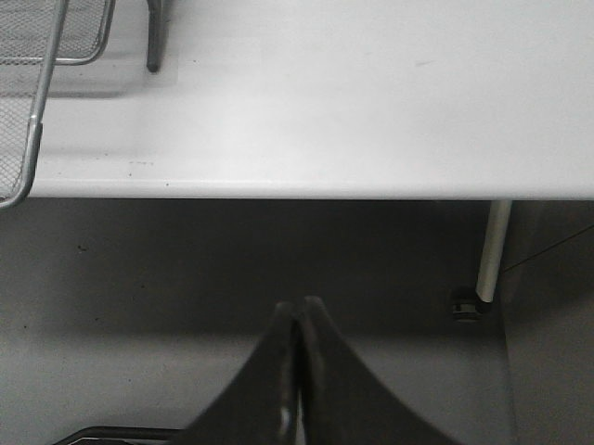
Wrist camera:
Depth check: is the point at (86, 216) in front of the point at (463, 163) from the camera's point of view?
no
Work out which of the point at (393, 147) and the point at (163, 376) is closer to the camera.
the point at (393, 147)
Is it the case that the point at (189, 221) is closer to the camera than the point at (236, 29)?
no
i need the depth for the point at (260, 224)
~118.5 cm
